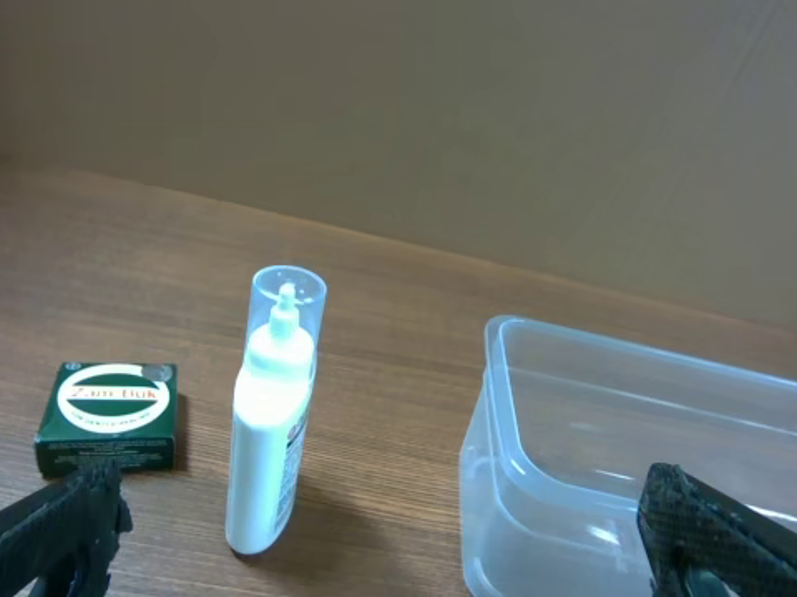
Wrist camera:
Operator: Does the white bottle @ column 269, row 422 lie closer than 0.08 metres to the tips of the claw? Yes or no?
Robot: No.
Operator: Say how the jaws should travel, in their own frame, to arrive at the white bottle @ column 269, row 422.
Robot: 0.044 metres left, 0.062 metres down, 0.096 metres forward.
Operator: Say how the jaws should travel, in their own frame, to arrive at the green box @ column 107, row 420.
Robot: 0.143 metres left, 0.105 metres down, 0.150 metres forward.
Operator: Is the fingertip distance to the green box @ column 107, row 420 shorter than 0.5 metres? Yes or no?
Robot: Yes.
